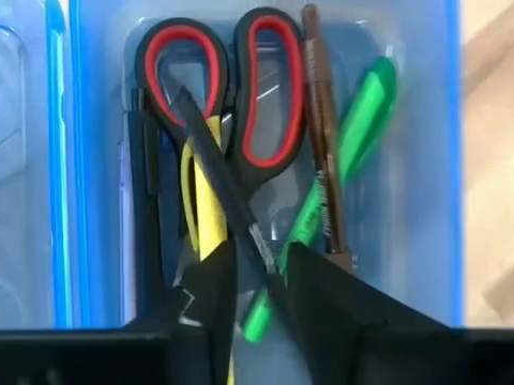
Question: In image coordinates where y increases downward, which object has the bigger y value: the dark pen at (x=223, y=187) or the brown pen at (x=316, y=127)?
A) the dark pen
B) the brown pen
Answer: A) the dark pen

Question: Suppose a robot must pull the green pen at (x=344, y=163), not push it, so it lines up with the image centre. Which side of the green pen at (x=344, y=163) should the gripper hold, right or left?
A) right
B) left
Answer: B) left

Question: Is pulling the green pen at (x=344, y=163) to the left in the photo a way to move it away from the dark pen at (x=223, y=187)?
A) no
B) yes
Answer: A) no

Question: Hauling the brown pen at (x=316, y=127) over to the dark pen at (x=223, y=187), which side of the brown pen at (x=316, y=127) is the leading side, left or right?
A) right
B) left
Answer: B) left

